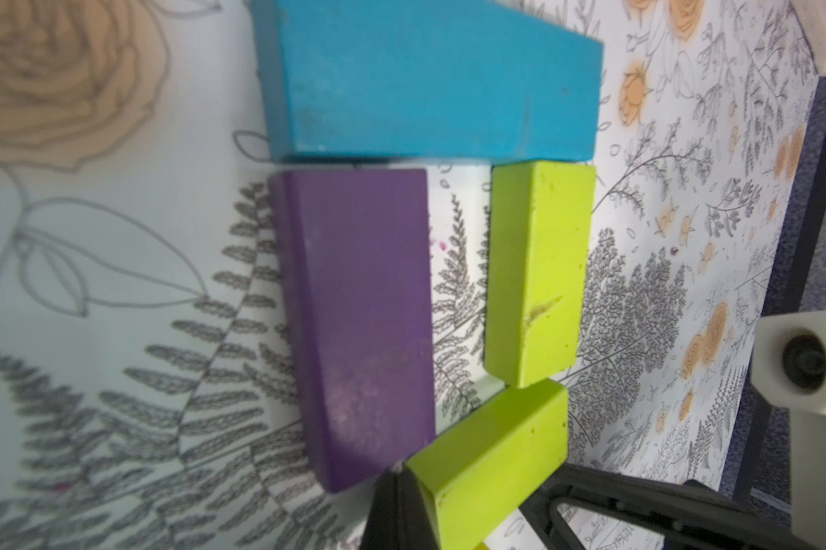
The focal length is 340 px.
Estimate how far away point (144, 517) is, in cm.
6.4
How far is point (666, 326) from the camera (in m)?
0.193
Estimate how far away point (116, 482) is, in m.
0.060
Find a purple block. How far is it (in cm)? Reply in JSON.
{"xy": [358, 321], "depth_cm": 6.4}
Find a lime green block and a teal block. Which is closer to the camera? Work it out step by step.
Lime green block: at (535, 269), depth: about 9.2 cm
Teal block: at (425, 83), depth: about 6.3 cm
Depths: 6.3 < 9.2
Closer: teal block
